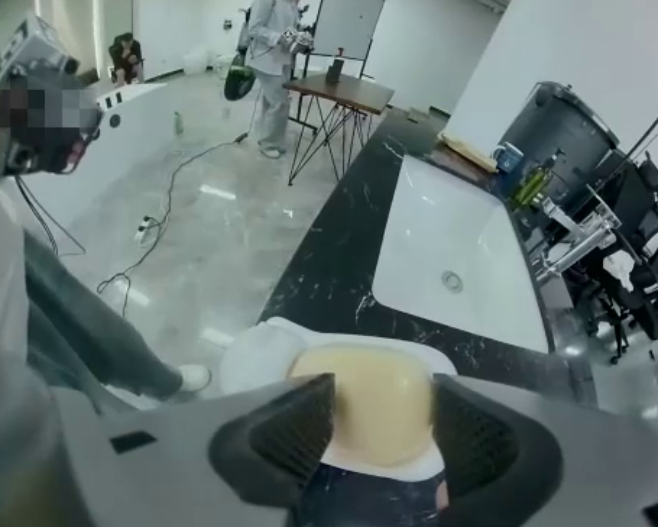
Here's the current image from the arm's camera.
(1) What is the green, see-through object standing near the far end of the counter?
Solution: It looks like a green bottle.
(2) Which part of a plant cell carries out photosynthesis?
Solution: The chloroplast
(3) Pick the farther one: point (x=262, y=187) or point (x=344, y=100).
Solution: point (x=262, y=187)
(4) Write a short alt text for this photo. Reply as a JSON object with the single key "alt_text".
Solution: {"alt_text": "Wrist-camera view of a dark gripper around a pale yellow object beside a black marbled counter, with people in the room behind."}
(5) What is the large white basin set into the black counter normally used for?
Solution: It is a sink, normally used for washing things such as dishes or hands.
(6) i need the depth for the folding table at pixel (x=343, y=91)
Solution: approximately 130.6 centimetres
